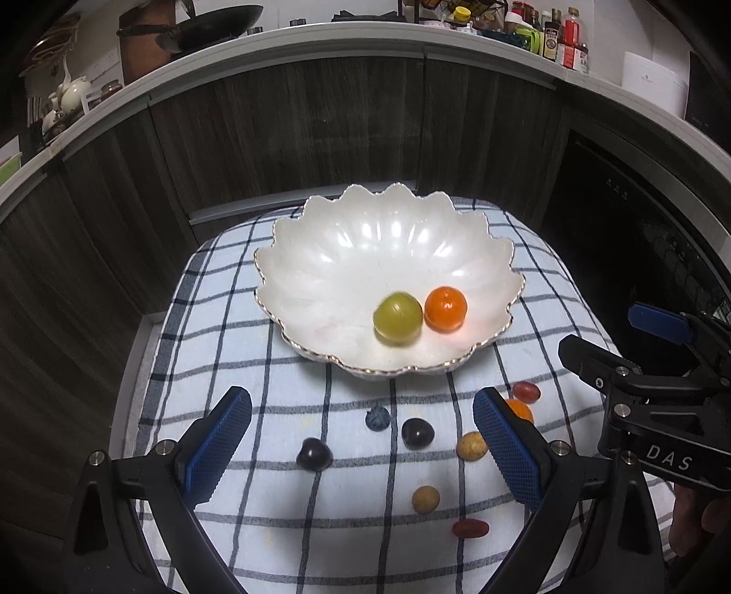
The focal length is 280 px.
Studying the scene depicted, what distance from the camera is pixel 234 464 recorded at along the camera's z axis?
0.206 m

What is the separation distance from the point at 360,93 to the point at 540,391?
588mm

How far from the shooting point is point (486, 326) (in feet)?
0.835

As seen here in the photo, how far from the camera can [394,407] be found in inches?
9.67

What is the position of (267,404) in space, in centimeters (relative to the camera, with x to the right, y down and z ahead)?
(-9.0, 8.8, 24.6)

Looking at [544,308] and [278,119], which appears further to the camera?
[278,119]

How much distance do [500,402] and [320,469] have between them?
168mm

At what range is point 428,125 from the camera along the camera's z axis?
50.8cm

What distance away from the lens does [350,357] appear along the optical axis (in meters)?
0.265

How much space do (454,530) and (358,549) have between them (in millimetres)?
76

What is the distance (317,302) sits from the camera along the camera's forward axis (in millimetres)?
317

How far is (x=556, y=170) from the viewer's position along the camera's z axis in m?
0.553

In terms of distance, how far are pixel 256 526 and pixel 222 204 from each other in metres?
0.660

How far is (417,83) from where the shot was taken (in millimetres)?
428

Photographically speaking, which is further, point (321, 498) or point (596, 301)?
point (596, 301)

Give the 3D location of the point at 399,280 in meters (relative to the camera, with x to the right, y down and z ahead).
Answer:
(0.046, -0.037, 0.338)

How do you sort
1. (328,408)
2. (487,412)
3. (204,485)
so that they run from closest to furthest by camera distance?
(204,485)
(487,412)
(328,408)
